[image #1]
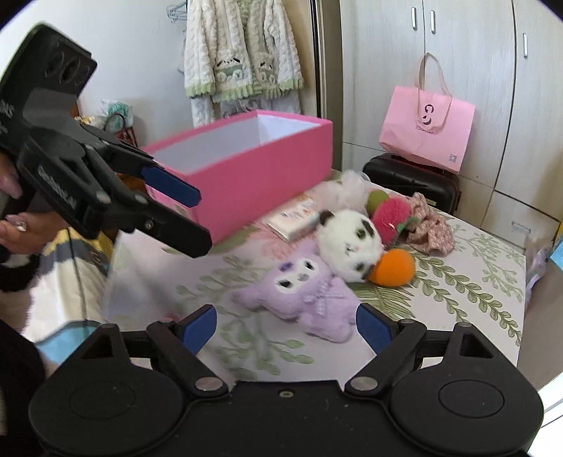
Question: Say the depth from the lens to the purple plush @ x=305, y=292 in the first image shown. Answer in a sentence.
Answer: That's 24.4 centimeters.

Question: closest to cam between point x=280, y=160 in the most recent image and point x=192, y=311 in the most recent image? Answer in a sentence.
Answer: Point x=192, y=311 in the most recent image is closest.

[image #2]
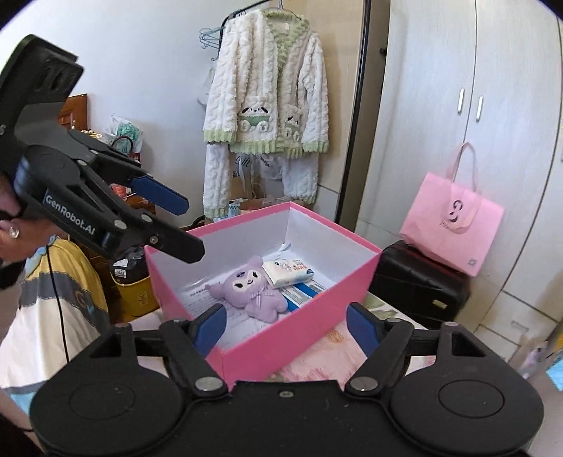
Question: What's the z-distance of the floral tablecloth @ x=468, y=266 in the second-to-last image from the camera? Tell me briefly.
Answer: 29.4 centimeters or so.

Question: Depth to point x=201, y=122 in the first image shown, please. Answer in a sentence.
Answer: Point x=201, y=122 in the first image shown sits about 105.0 centimeters away.

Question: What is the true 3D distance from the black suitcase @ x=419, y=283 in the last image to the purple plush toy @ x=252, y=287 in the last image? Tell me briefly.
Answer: Roughly 64.0 centimeters.

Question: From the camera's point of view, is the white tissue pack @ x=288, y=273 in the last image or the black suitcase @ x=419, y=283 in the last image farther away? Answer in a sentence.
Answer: The black suitcase is the farther one.

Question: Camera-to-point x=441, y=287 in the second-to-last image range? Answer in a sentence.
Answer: I'd say 27.2 centimeters.

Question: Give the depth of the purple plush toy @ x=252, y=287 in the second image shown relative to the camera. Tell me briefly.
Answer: 39.3 centimeters, roughly.

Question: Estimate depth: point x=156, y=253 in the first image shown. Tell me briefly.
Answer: 34.6 centimeters or so.

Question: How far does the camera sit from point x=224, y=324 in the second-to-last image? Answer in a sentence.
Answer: It's roughly 25.5 centimeters from the lens.

